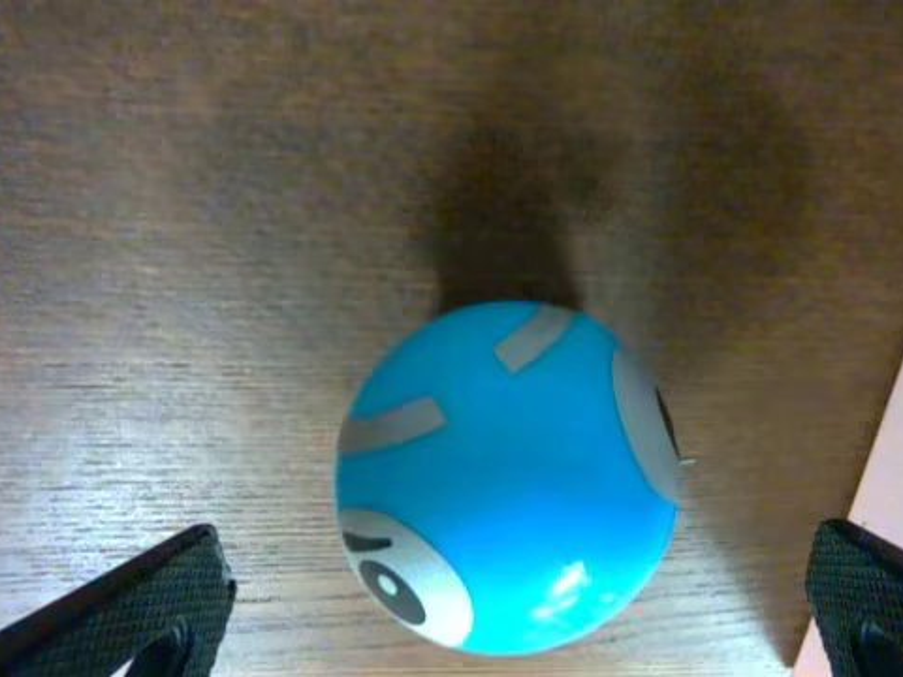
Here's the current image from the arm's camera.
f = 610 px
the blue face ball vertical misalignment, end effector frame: up 2.0 cm
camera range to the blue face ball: 8.3 cm
